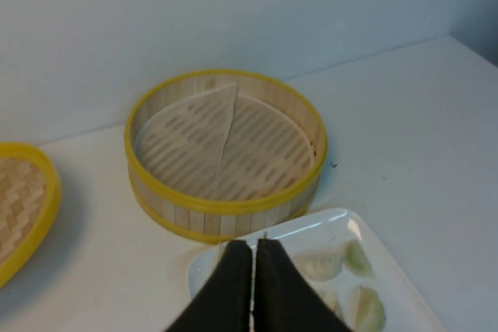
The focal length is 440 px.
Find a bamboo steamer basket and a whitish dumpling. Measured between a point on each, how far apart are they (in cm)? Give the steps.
Bamboo steamer basket: at (225, 137), depth ≈ 60.3 cm
Whitish dumpling: at (318, 267), depth ≈ 49.0 cm
Gap in the image plane ≈ 18.7 cm
Depth gap = 60.3 - 49.0 = 11.3 cm
Total distance = sqrt(gap in the image plane^2 + depth gap^2) = sqrt(18.7^2 + 11.3^2) = 21.8 cm
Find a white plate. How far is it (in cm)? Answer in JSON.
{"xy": [320, 230], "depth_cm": 53.4}
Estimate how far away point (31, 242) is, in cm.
40.8
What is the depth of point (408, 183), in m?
0.617
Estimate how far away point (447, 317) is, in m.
0.481
